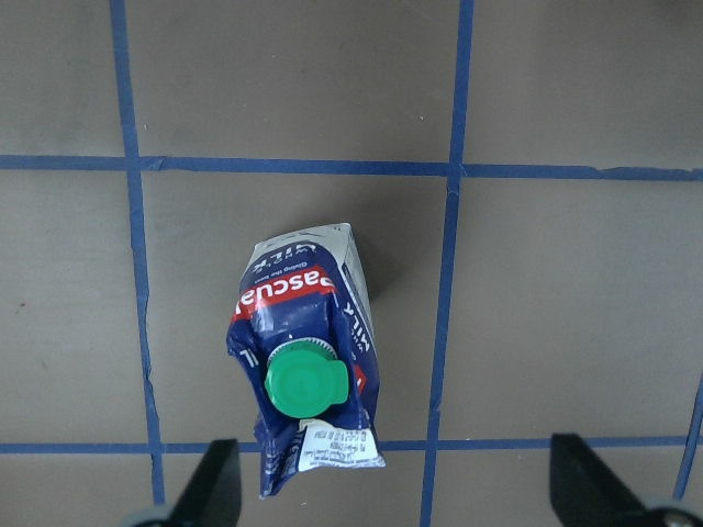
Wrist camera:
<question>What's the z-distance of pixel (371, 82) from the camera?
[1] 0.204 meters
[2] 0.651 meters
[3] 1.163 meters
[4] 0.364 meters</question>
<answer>4</answer>
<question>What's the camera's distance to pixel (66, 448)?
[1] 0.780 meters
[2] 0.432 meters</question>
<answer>2</answer>
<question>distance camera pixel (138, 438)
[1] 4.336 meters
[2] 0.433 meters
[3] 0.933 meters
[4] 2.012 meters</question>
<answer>2</answer>
